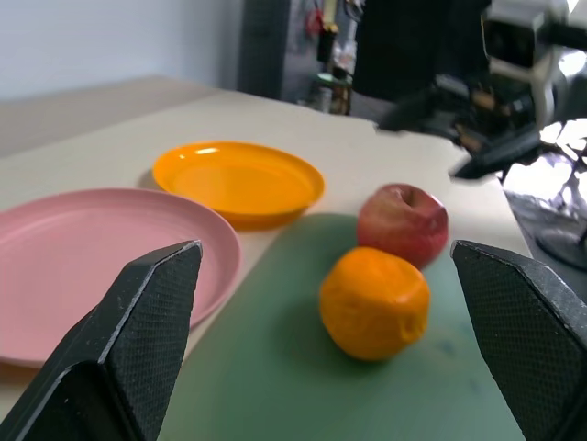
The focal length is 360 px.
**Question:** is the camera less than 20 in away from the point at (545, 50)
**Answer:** yep

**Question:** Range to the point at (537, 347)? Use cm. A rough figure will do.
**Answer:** roughly 7 cm

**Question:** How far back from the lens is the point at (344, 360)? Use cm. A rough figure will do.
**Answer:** roughly 23 cm

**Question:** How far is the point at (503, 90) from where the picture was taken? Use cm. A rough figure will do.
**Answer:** roughly 27 cm

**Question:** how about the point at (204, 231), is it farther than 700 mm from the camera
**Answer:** nope

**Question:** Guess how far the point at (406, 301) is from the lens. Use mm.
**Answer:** roughly 213 mm

